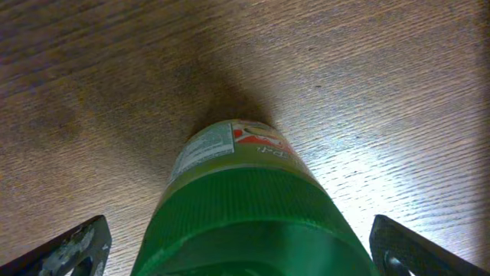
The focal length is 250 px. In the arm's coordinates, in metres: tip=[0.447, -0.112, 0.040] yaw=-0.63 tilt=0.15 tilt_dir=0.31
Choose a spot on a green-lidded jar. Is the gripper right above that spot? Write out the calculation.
Green-lidded jar: at (247, 219)
Spot straight below the gripper: (235, 174)
Offset right in the image ~ -0.002 m
Offset up in the image ~ 0.028 m (measured in the arm's xy plane; from this camera angle, the point appears below the landing spot)
Image right, in the arm's axes = (cos(yaw), sin(yaw)) = (cos(-0.63), sin(-0.63)) = (0.808, -0.589)
Image up, in the arm's axes = (-sin(yaw), cos(yaw)) = (0.589, 0.808)
Move = offset right * image right + offset up * image up = -0.002 * (0.808, -0.589) + 0.028 * (0.589, 0.808) = (0.015, 0.024) m
Target = tip + move = (0.447, -0.112) + (0.015, 0.024) = (0.462, -0.088) m
Distance to move = sqrt(0.015**2 + 0.024**2) = 0.028 m
Lined up (within 0.02 m)? 0.028 >= 0.02, so no
